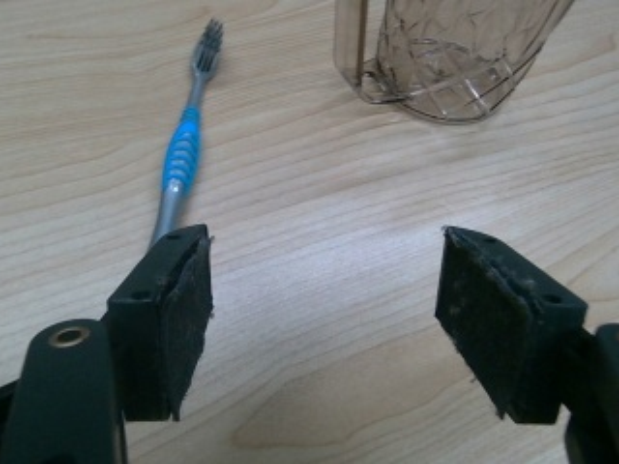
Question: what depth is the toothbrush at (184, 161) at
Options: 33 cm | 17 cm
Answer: 17 cm

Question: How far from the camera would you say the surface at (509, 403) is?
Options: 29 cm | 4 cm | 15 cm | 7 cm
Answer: 7 cm

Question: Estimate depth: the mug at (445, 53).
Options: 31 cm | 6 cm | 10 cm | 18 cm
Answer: 18 cm

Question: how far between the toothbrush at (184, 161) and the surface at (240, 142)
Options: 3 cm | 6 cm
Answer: 3 cm

